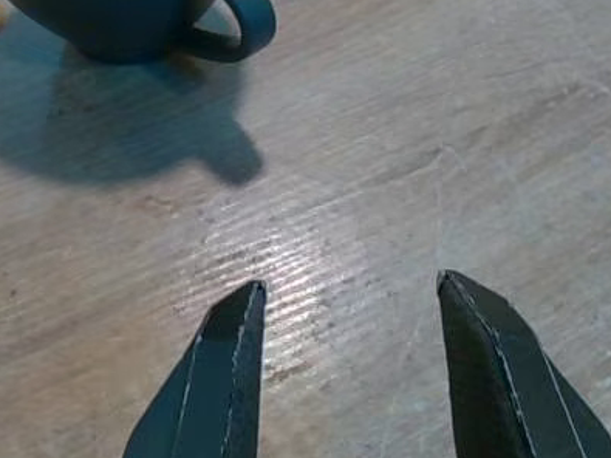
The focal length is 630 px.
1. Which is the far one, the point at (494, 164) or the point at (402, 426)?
The point at (494, 164).
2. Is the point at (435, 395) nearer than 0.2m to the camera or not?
Yes.
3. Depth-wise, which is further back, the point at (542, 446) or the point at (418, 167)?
The point at (418, 167).
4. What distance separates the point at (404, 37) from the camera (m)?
About 0.235m.
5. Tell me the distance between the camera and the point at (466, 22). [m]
About 0.243m.
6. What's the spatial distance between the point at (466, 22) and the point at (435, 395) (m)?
About 0.149m.
